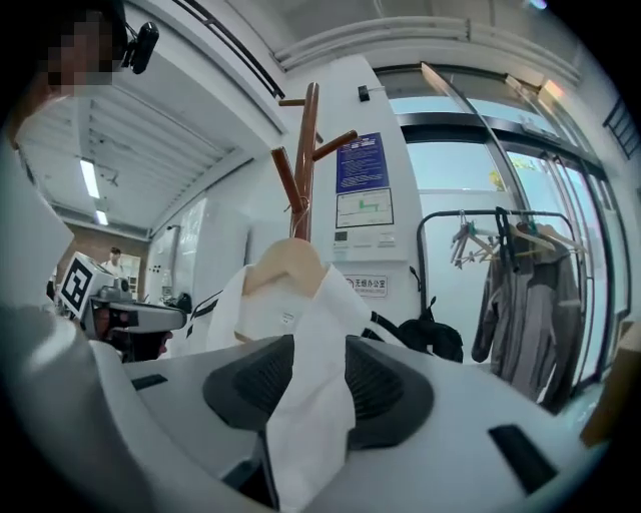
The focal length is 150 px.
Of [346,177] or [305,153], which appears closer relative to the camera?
[305,153]

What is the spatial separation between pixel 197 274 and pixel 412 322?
1.080 metres

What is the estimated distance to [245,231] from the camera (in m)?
1.044

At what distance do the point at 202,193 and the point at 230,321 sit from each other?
8.170 ft

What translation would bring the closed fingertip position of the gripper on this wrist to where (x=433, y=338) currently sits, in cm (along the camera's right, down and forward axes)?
(44.0, 25.4, 35.5)

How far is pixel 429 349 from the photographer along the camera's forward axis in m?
0.464

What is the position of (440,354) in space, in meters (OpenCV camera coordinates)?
(0.419, 0.336, 0.393)

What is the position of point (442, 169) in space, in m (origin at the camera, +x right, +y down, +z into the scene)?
(1.003, -0.730, 0.939)

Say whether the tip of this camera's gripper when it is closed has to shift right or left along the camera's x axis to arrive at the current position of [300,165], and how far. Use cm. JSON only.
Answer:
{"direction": "left", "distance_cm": 2.2}

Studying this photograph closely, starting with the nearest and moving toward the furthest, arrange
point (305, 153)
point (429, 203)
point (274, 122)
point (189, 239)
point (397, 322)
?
point (305, 153), point (397, 322), point (189, 239), point (429, 203), point (274, 122)

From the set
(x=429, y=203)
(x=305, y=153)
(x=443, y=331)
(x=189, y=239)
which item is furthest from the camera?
(x=429, y=203)

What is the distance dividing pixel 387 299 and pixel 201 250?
102.5 cm

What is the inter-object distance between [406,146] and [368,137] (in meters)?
0.259

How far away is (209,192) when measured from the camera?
5.508 feet

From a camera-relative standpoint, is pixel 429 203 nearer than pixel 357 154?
No

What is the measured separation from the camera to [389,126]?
2.545ft

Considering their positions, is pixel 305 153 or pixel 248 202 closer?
pixel 305 153

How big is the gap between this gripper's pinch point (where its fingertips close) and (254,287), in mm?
135

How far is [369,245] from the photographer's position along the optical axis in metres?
0.716

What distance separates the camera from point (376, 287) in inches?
27.94

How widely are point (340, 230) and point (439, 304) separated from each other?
70.2cm

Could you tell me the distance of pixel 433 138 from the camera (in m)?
0.981

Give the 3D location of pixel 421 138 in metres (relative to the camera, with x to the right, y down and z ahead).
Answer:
(0.924, -1.099, 1.017)

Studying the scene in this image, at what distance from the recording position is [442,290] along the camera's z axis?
2.344 ft

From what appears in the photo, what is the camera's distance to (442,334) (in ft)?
1.443

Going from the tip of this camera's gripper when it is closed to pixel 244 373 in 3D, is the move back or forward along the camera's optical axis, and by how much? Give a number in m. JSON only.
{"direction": "back", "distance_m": 0.055}

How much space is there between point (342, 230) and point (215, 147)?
1.808 metres
